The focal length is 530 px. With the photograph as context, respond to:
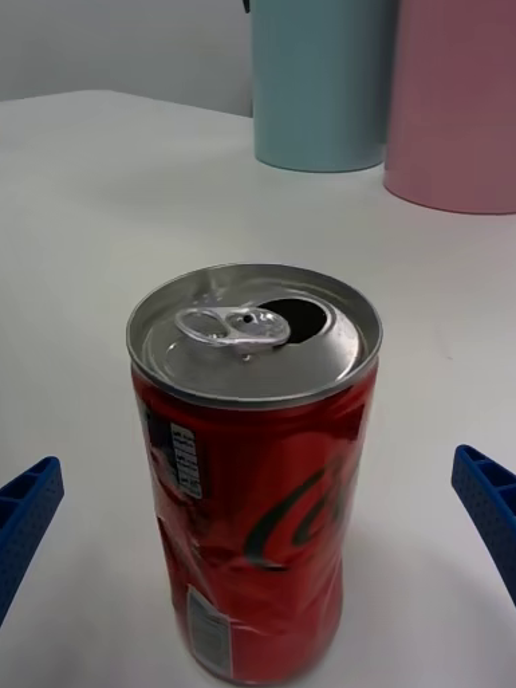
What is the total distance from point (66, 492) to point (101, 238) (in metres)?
0.25

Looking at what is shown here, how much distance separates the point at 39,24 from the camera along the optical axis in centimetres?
132.4

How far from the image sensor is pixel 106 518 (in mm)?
194

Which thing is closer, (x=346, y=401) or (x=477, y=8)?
(x=346, y=401)

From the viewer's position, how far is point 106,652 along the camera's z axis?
155 mm

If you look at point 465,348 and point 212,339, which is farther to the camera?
point 465,348

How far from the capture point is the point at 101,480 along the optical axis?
0.21 meters

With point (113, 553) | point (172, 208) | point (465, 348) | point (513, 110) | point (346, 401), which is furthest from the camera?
point (172, 208)

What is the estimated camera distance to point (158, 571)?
0.18 m

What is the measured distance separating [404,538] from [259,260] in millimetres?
228

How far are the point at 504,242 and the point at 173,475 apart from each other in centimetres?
36.8

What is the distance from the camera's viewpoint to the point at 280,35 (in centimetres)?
48.1

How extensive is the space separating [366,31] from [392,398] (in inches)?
15.27

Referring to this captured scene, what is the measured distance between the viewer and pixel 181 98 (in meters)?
1.74

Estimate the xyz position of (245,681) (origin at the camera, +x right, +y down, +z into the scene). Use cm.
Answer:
(-0.3, 9.0, 14.3)

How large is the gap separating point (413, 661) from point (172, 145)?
61.2 centimetres

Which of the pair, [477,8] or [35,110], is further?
[35,110]

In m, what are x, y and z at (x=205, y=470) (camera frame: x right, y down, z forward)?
(-0.010, 0.024, 0.100)

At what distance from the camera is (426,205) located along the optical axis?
45.6 centimetres

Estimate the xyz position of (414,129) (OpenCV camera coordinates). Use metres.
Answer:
(0.132, -0.181, 0.435)

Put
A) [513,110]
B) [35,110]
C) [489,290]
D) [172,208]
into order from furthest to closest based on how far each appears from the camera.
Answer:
1. [35,110]
2. [172,208]
3. [513,110]
4. [489,290]

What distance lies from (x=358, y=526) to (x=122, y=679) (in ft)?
0.29

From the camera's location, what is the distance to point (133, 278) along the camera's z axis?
13.73 inches
